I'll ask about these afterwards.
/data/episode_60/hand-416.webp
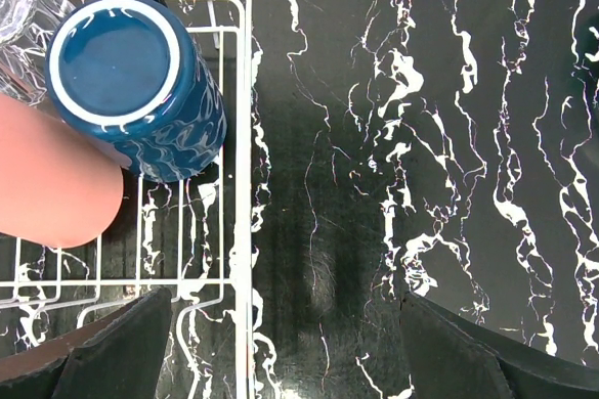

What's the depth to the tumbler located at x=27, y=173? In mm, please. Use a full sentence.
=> The estimated depth of the tumbler located at x=27, y=173 from the camera is 202mm.
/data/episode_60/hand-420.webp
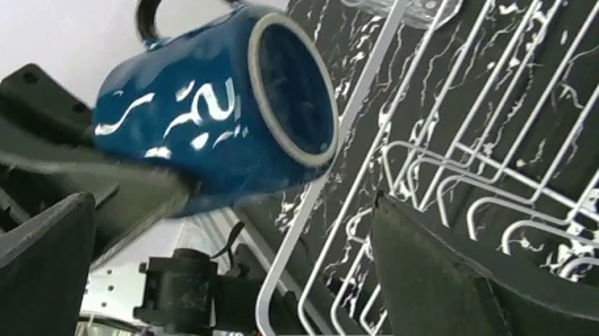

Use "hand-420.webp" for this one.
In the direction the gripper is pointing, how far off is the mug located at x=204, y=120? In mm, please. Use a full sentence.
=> Along the gripper's pointing direction, the mug located at x=204, y=120 lies ahead of the fingertips by 46mm.
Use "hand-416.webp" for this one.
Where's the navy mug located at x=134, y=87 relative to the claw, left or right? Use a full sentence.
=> Compared with the jaws, the navy mug located at x=134, y=87 is off to the left.
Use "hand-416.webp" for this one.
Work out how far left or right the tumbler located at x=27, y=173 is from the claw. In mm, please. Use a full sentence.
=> In the left-right direction, the tumbler located at x=27, y=173 is displaced from the claw by 130mm to the left.
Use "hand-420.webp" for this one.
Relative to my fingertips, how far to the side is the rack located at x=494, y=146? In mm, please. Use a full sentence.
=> Centering the tool tip on the rack located at x=494, y=146 calls for a sideways translation of 200mm to the right.
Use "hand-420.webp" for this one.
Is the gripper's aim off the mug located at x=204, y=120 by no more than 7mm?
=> no
